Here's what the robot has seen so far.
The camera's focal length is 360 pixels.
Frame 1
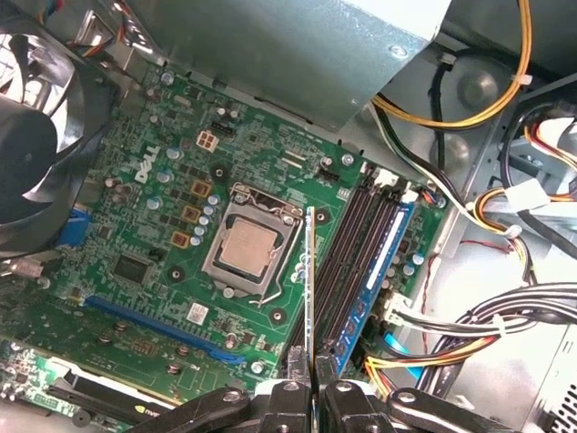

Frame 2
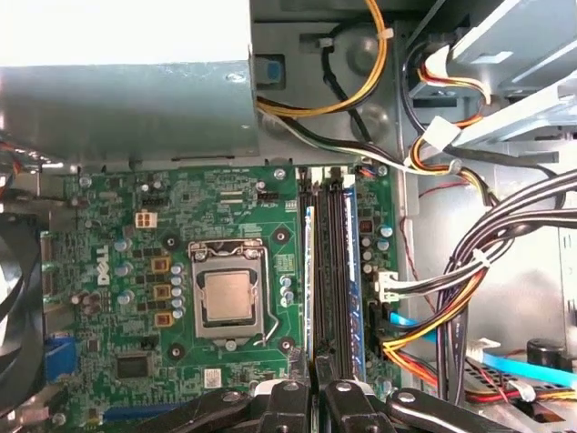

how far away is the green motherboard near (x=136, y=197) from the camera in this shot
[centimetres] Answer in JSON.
{"answer_cm": 24.6}
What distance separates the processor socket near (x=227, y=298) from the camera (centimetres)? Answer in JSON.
{"answer_cm": 24.1}
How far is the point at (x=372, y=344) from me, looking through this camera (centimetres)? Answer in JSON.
{"answer_cm": 24.7}
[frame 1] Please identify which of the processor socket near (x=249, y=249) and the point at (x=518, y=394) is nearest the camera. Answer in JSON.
{"answer": "processor socket near (x=249, y=249)"}
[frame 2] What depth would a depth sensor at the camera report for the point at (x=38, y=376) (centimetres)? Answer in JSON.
{"answer_cm": 18.2}
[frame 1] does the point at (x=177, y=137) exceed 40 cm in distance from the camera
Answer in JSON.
{"answer": false}
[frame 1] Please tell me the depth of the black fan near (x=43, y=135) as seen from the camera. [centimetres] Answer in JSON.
{"answer_cm": 14.7}
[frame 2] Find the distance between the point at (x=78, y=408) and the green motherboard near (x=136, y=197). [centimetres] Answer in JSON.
{"answer_cm": 14.7}
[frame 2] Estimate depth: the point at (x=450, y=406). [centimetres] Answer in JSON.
{"answer_cm": 9.3}
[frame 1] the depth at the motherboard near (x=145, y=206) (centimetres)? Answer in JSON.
{"answer_cm": 24.2}
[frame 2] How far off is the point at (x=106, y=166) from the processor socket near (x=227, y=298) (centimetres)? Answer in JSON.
{"answer_cm": 12.7}
